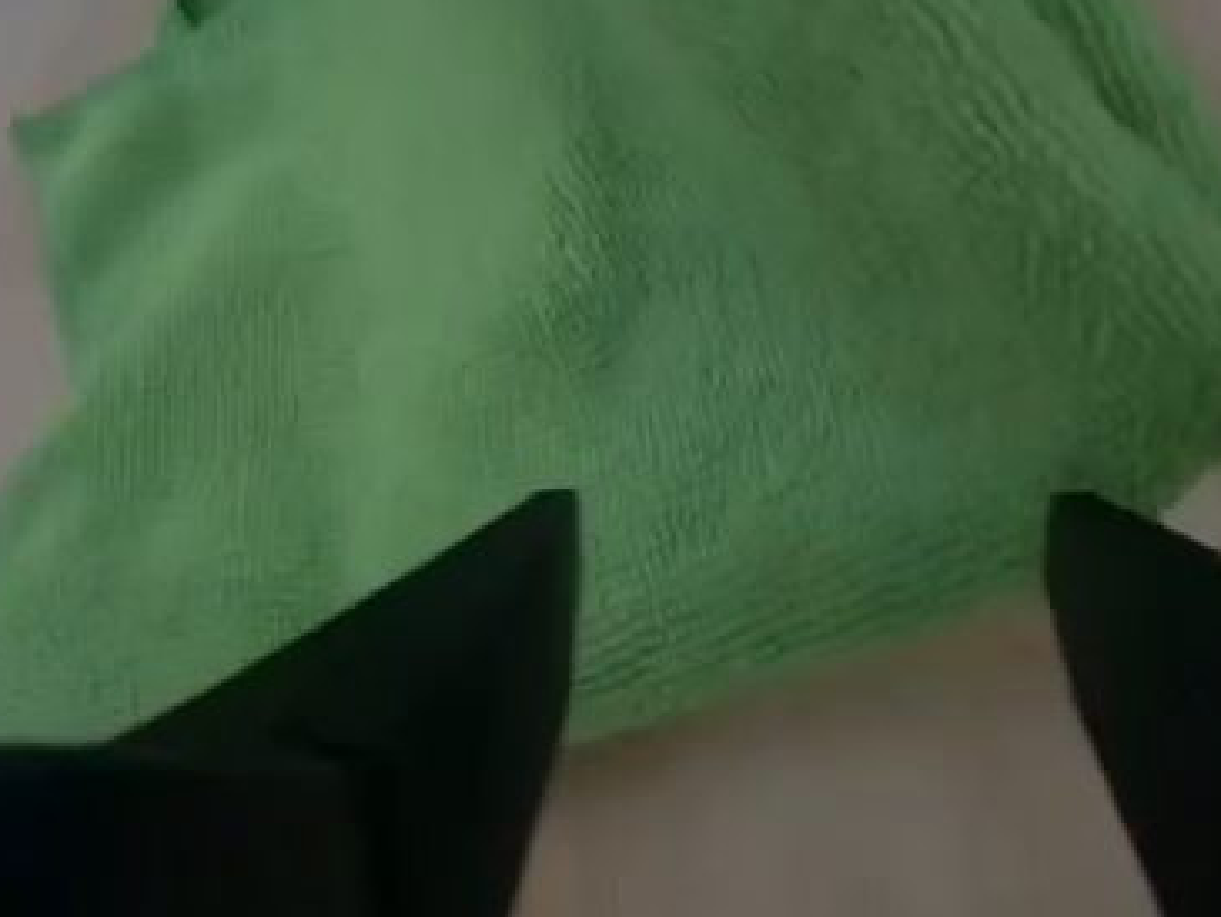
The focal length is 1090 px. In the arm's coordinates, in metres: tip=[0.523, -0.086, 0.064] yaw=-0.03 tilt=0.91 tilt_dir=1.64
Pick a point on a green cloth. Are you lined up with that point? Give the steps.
Green cloth: pixel (898, 322)
Going straight down, the gripper lands at: (862, 712)
Gap right in the image ≈ 0.009 m
Gap up in the image ≈ 0.030 m
Image right, in the arm's axes = (cos(yaw), sin(yaw)) = (cos(-0.03), sin(-0.03)) = (1.000, -0.030)
Image up, in the arm's axes = (-sin(yaw), cos(yaw)) = (0.030, 1.000)
Move = gap right × image right + gap up × image up = 0.009 × (1.000, -0.030) + 0.030 × (0.030, 1.000) = (0.010, 0.030) m
Target = tip + move = (0.523, -0.086) + (0.010, 0.030) = (0.533, -0.056) m
Length of the move = √(0.010² + 0.030²) = 0.032 m
Lined up (within 0.02 m)? 0.032 ≥ 0.02, so no
